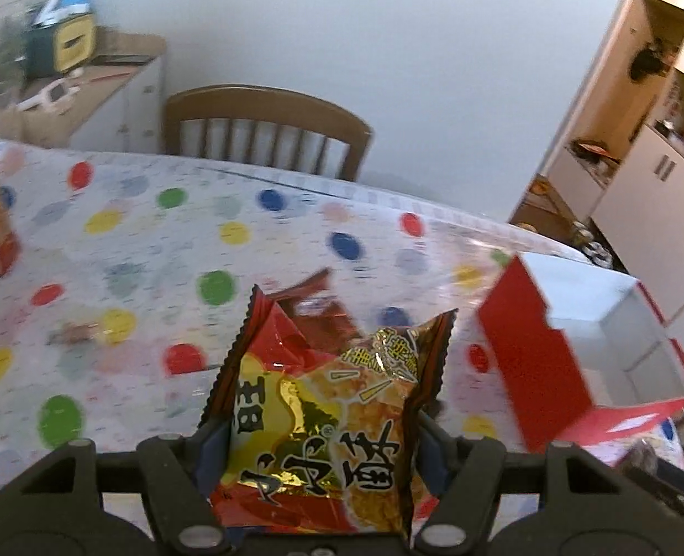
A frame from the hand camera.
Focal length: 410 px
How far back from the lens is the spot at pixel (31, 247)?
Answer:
about 38.5 cm
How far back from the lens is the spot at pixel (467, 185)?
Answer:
about 135.6 cm
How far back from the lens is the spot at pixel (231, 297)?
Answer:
about 41.2 cm
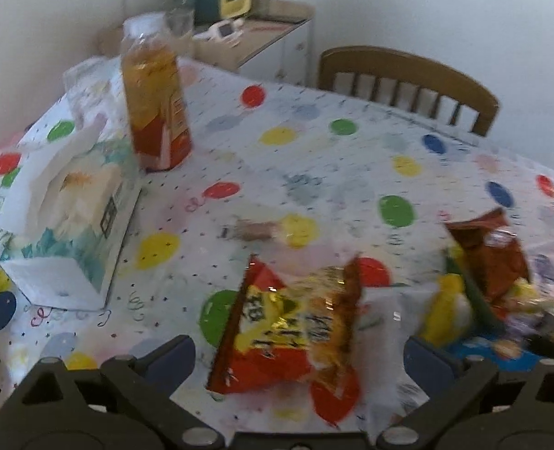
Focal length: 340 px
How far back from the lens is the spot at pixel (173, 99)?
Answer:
about 33.8 cm
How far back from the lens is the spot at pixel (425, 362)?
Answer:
about 11.0 cm
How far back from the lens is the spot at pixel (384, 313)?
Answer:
about 22.7 cm
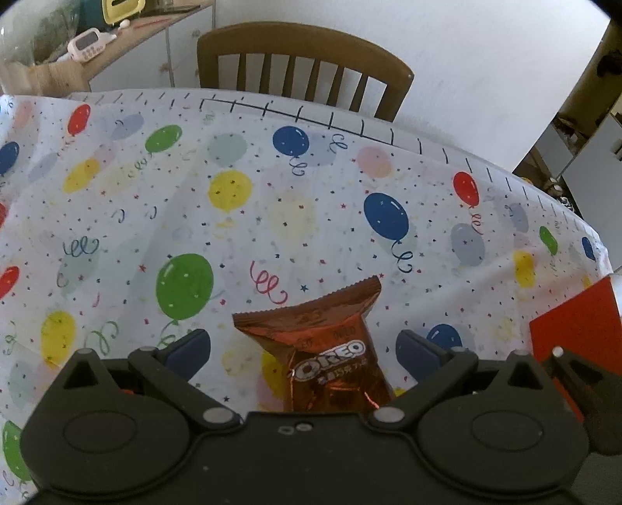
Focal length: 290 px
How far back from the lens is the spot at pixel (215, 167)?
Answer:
about 24.4 cm
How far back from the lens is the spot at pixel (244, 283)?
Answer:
about 19.8 cm
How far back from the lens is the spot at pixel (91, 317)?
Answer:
about 16.2 cm
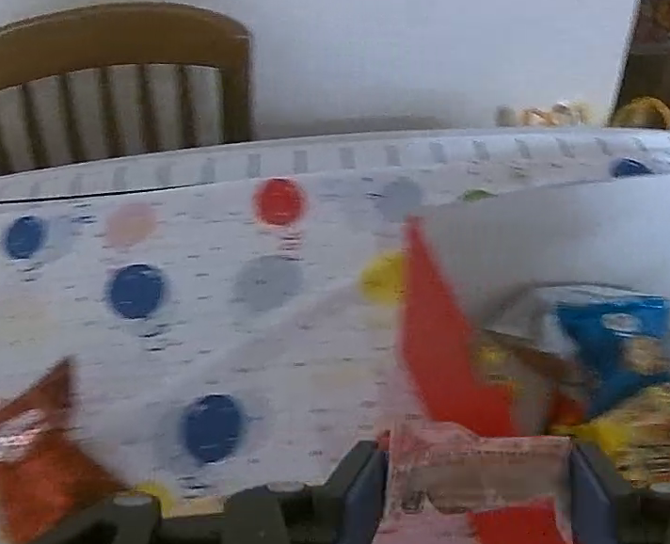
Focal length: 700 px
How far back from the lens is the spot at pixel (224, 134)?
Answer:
about 83.2 cm
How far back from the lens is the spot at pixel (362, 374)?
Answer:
about 40.3 cm
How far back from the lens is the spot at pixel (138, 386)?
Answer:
about 40.3 cm
